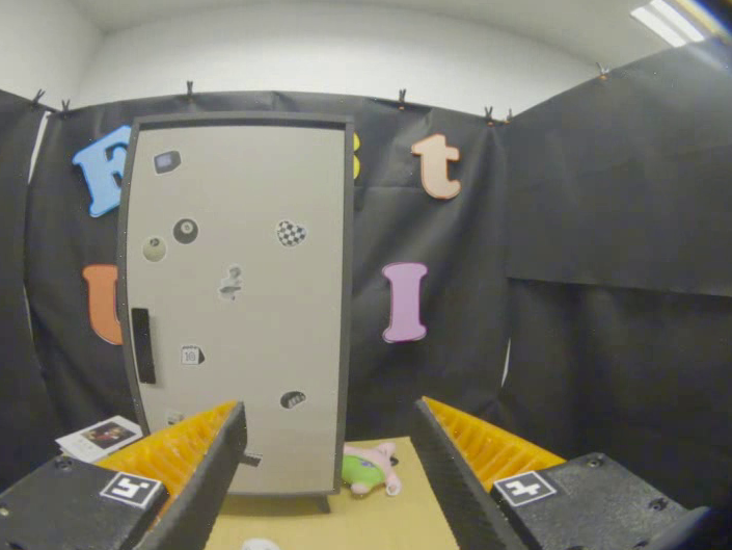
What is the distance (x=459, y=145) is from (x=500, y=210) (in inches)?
12.85

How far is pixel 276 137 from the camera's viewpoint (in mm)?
509

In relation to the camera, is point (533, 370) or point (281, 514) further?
point (533, 370)

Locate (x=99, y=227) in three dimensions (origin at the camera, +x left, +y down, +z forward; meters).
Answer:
(0.916, -0.202, 0.906)

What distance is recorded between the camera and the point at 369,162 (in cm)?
113.2

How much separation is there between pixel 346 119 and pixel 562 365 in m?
1.025

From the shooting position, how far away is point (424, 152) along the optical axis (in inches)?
45.95

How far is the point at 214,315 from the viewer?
49.7 centimetres

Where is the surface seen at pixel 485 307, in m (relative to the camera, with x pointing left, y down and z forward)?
(-0.446, 0.133, 1.208)

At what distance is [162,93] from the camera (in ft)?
3.347

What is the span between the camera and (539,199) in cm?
106.3

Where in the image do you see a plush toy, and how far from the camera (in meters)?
[370, 469], 0.733 meters

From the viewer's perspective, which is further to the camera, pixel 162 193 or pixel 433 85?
pixel 433 85

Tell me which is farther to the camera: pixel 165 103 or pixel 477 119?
pixel 477 119

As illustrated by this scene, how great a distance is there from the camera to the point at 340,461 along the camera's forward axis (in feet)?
1.880

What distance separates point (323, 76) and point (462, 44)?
2.500ft

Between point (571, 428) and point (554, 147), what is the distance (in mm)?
1066

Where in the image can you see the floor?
(354, 540)

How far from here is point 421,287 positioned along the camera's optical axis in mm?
1166

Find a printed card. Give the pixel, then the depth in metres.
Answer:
(99, 437), 0.611 metres
